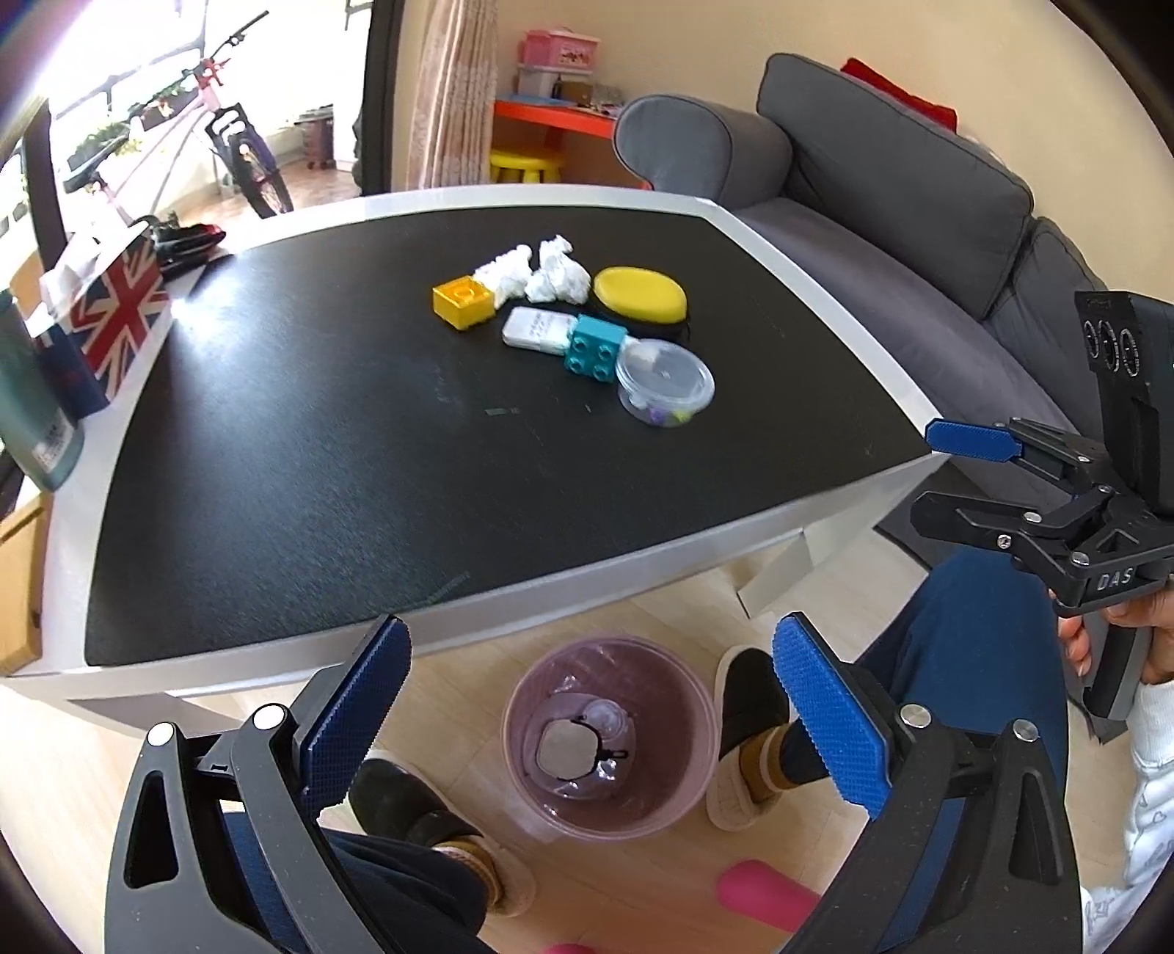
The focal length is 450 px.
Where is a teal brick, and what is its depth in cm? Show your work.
Pixel: (596, 348)
Edges: (586, 377), (603, 320)
Size in pixels = sqrt((603 - 586)^2 + (377 - 320)^2) = 59 px
Real size: about 3.7 cm
Distance from the camera = focal length * real size / size in pixels = 450 * 3.7 / 59 = 28.2 cm
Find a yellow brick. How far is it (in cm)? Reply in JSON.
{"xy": [461, 301], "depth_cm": 27.4}
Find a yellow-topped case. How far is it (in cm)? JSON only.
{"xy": [640, 293], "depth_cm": 30.3}
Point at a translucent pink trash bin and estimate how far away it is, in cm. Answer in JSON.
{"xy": [608, 734], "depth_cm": 54.8}
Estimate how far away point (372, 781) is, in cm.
42.6
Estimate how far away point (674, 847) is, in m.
0.48
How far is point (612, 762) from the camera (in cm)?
52.5
